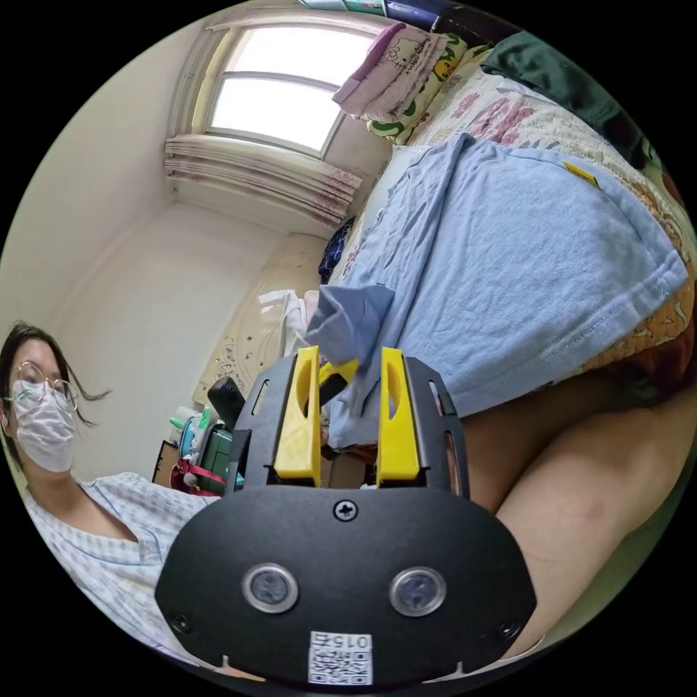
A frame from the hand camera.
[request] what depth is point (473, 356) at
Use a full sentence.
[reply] The distance between the lens and point (473, 356) is 146 millimeters.
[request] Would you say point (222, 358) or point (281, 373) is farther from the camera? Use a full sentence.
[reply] From the camera's viewpoint, the farther of point (222, 358) and point (281, 373) is point (222, 358).
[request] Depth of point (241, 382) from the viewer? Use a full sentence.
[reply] As far as I can tell, point (241, 382) is 1283 millimeters from the camera.
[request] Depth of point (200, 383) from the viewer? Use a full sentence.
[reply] The photo places point (200, 383) at a depth of 1209 millimeters.
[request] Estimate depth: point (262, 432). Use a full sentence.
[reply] Point (262, 432) sits 70 millimeters from the camera.
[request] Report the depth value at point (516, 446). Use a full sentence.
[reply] Point (516, 446) lies at roughly 138 millimeters from the camera.
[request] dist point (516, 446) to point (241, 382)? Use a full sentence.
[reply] Between point (516, 446) and point (241, 382), the distance is 1459 millimeters.
